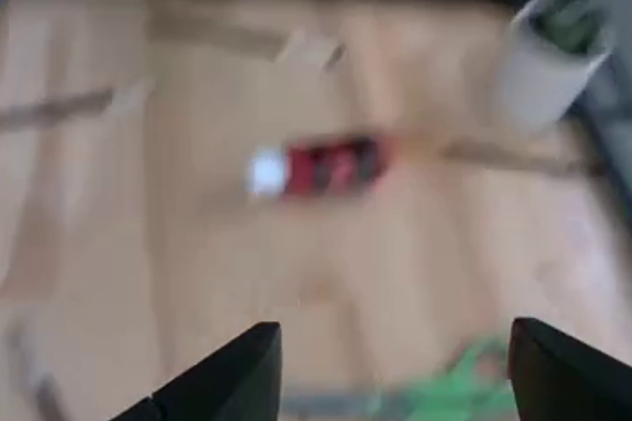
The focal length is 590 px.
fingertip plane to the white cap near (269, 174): 0.283 m.
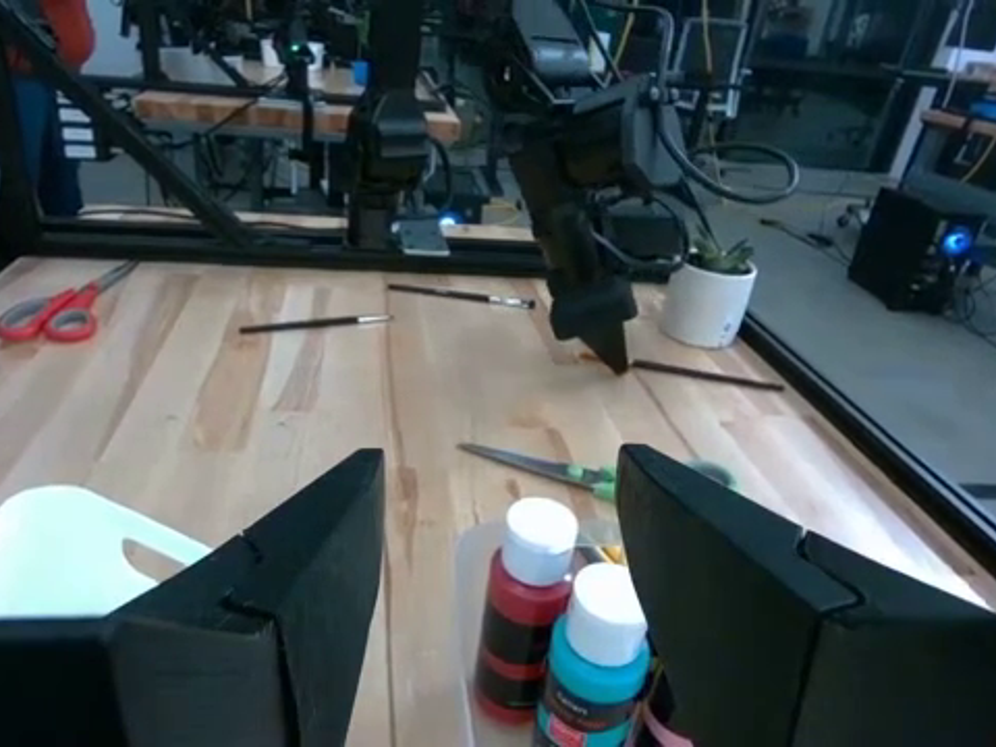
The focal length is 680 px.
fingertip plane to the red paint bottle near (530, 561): 0.107 m.
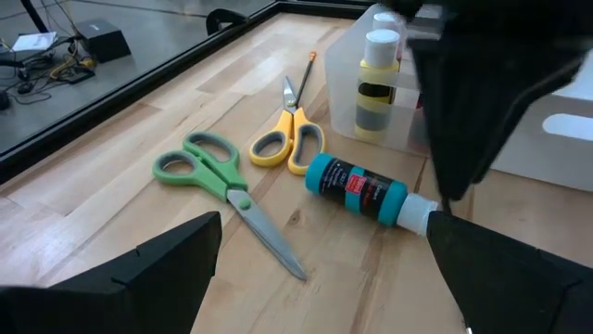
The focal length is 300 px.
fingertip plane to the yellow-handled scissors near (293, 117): 0.245 m.
